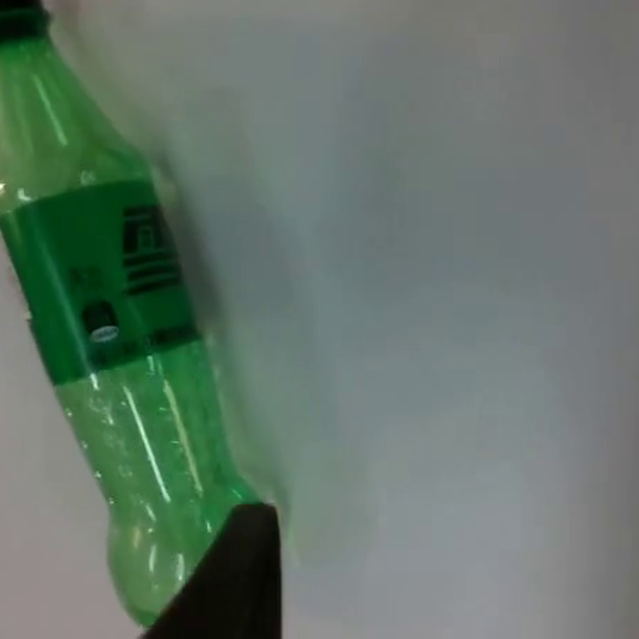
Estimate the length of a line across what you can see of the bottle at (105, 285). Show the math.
Physical span ≈ 5.4 cm
Edge pixels: (28, 312), (178, 260)
Span in the image = sqrt((178 - 28)^2 + (312 - 260)^2) = 159 px
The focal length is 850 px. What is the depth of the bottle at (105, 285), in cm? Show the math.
Distance from the camera = focal length * physical span / span in the image = 850 * 5.4 / 159 = 28.9 cm
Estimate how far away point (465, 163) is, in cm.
31.2
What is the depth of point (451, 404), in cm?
32.2
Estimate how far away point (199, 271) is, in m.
0.338
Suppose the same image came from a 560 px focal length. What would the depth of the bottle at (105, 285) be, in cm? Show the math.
Distance from the camera = focal length * physical span / span in the image = 560 * 5.4 / 159 = 19.0 cm
